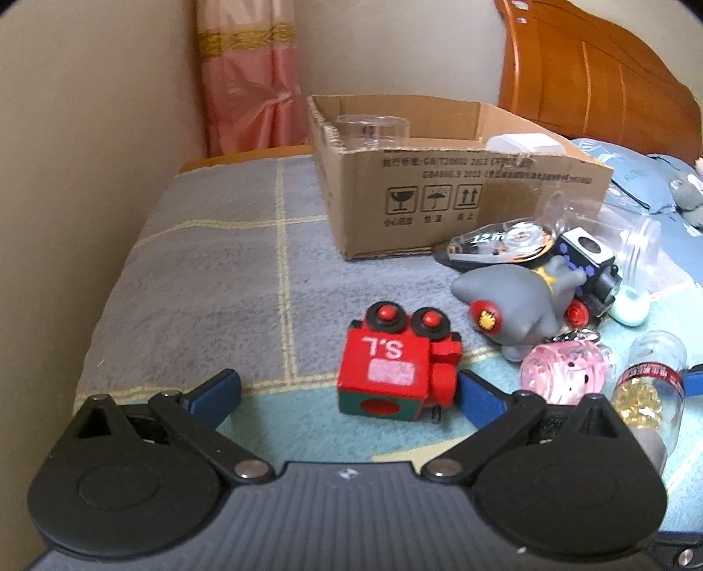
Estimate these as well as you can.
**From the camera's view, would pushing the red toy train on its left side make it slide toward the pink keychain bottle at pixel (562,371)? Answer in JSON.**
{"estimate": "yes"}

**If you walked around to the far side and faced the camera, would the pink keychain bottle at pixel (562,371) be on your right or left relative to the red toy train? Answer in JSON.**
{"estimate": "left"}

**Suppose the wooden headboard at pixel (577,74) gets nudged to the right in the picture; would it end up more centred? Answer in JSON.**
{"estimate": "no"}

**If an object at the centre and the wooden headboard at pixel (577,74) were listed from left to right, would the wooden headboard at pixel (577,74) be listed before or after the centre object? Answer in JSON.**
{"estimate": "after"}

